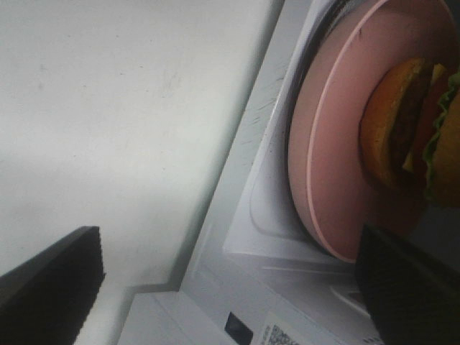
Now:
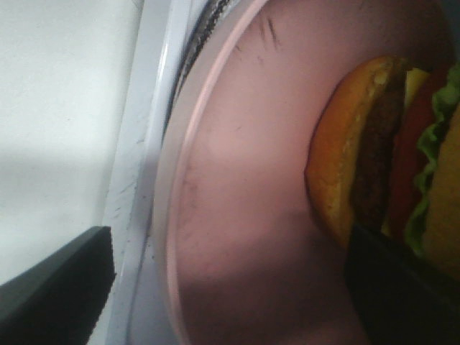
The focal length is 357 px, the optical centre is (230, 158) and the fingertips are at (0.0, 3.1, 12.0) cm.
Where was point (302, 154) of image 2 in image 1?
[360, 111]
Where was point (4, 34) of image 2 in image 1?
out of view
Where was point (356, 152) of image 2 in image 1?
[397, 109]
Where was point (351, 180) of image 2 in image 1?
[392, 125]
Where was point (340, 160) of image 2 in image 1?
[388, 112]
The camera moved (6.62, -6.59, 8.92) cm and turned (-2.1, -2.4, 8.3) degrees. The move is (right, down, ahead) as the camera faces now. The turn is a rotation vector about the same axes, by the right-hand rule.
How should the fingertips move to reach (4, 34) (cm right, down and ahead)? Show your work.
Match in image 1: out of view, so can't triangulate
Estimated depth ≈ 15.1 cm
Right of the camera ≈ -9.4 cm
Down from the camera ≈ -5.2 cm
From the fingertips = (right, down, depth) − fingertips = (-9.4, -5.2, 15.1) − (0.0, 3.1, 12.0) = (-9.4, -8.3, 3.1) cm
Would closing now pinch that exact spot? no
